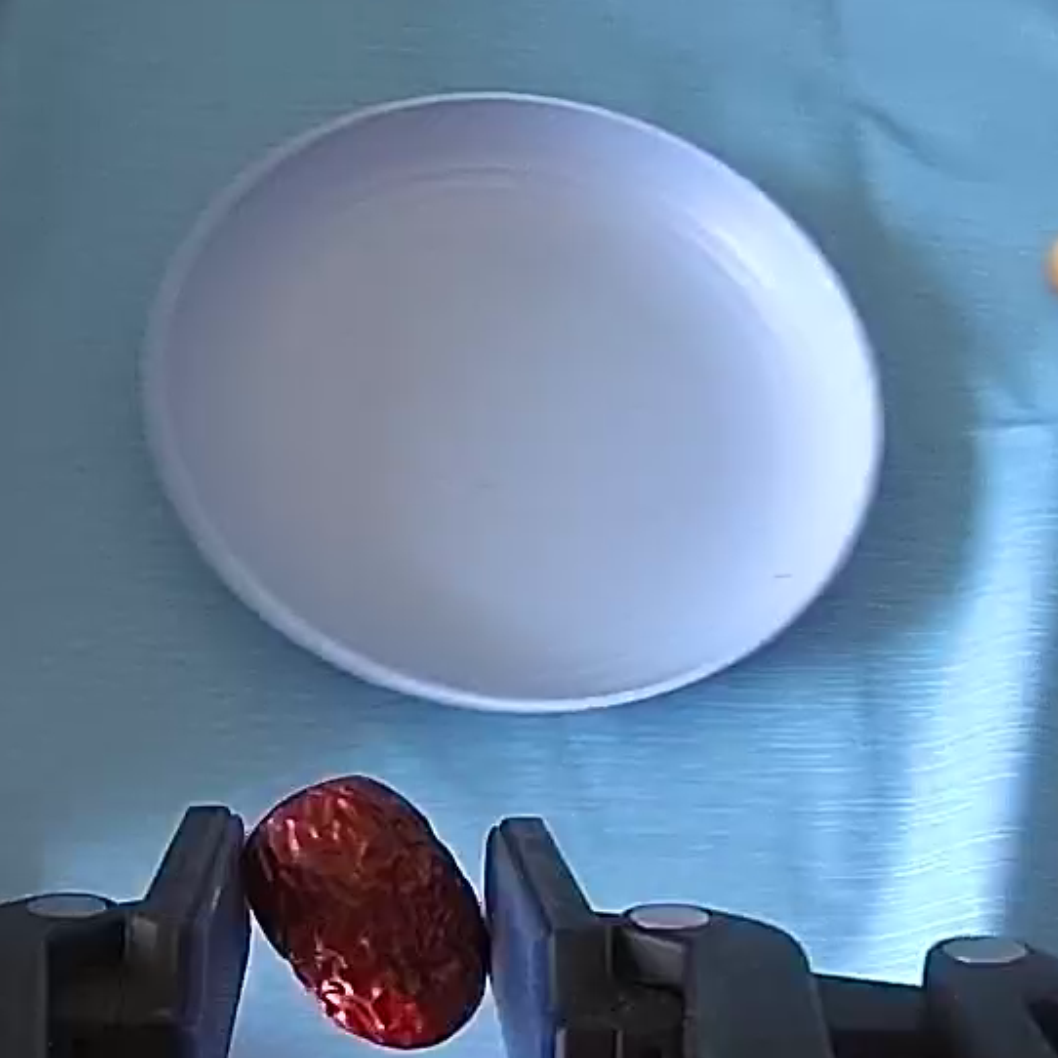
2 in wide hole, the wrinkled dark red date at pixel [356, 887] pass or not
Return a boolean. true
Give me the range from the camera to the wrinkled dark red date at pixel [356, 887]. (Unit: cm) Depth: 13.3 cm.
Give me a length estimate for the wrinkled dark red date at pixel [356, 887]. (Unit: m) About 0.028 m.
